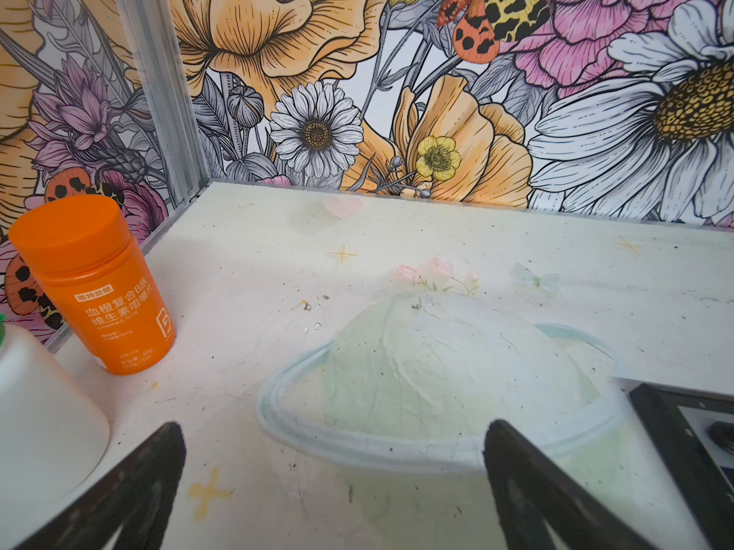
When you look at this picture and think about how far things are from the camera, which would you say is nearer, the surface at (665, 335) or the chessboard at pixel (670, 442)?
the chessboard at pixel (670, 442)
What's the depth to the surface at (364, 497)? Give it in cm. A rough figure will do.
18 cm
Work out how far the surface at (314, 431) is from the chessboard at pixel (670, 442). Give it in cm. A rough figure will do.
22 cm
Pick the nearer of the surface at (580, 216) and the surface at (314, 431).
the surface at (314, 431)
So how far is the surface at (364, 497) from the surface at (58, 309)? Give it in cm. A rough figure will do.
20 cm
Tell me the distance from the viewpoint to the surface at (220, 342). Give it in cm. A rough figure will do.
24 cm
the depth at the surface at (497, 34)? Give it in cm. A rough figure will do.
34 cm
Can you tell how far the surface at (58, 309) is from the camera? Give it in cm. A rough figure will do.
17 cm
